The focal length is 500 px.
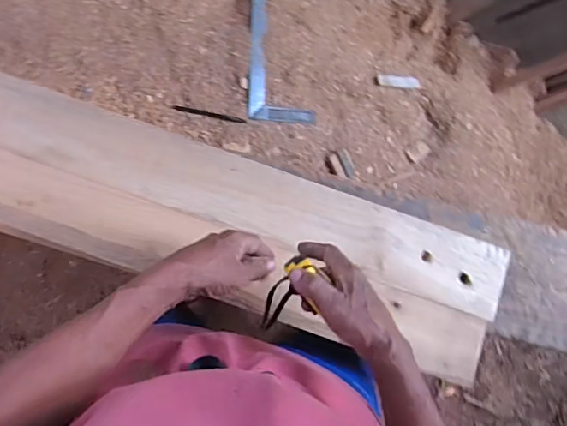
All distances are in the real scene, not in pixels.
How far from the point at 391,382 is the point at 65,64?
2.499ft

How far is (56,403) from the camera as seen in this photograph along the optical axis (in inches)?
16.97

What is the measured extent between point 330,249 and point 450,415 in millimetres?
909

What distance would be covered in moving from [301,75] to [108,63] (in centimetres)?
37.0

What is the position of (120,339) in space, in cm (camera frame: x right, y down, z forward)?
(-15.4, 11.6, 47.3)

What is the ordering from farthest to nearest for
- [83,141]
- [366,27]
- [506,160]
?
[506,160], [366,27], [83,141]

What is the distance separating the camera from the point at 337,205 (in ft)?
2.34

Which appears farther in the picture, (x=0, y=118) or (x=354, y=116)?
(x=354, y=116)

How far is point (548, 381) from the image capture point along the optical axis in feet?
4.29

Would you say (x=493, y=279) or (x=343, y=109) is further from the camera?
(x=343, y=109)

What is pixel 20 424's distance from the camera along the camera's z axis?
0.41 metres

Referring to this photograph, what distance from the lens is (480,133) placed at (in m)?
1.07

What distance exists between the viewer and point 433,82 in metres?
1.06

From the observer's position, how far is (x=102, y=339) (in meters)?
0.46

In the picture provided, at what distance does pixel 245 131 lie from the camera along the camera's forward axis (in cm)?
91.2

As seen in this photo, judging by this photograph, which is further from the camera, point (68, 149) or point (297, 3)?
point (297, 3)

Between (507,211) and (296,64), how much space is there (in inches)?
24.06

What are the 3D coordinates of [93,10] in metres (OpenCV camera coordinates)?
(-0.360, -0.384, 0.880)

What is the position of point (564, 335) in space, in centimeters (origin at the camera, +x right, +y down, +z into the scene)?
(41.8, 17.8, 80.7)

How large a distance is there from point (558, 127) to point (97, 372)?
114.1cm

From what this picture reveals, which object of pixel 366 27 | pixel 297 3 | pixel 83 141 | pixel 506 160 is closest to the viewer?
pixel 83 141

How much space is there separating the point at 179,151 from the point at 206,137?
224mm

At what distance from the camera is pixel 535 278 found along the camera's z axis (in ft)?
2.68
